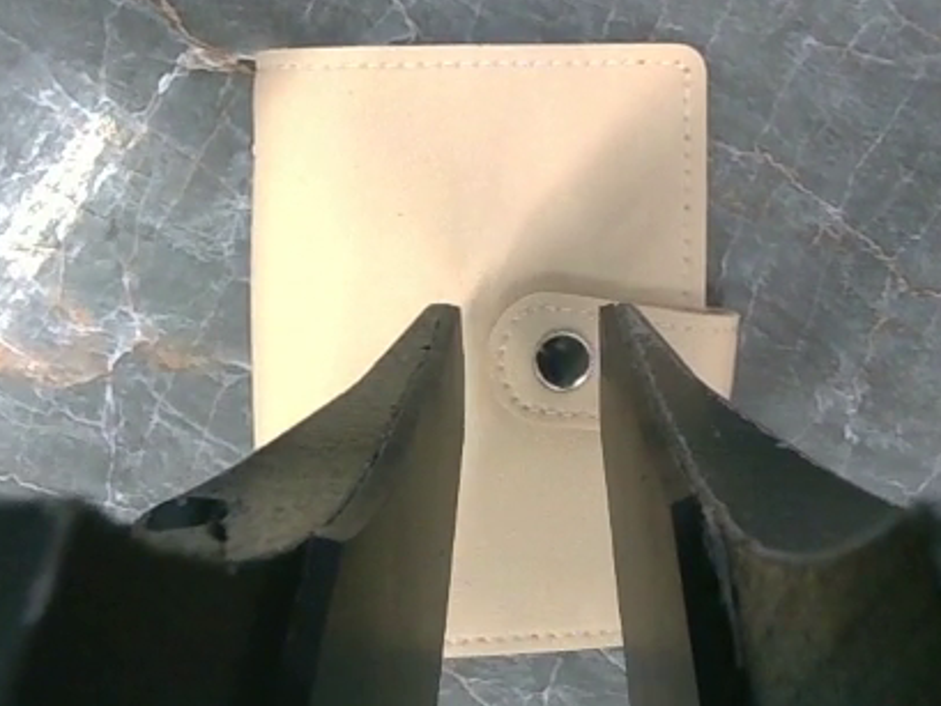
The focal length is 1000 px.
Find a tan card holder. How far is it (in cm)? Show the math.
Pixel: (482, 173)
Endpoints: (493, 47), (493, 651)
Apparent span = 651 - 47 = 604 px
Physical span ~ 11.3 cm
Distance = focal length * physical span / apparent span = 1000 * 11.3 / 604 = 18.7 cm
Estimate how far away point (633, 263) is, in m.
0.183
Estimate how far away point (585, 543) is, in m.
0.186
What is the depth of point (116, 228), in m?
0.176
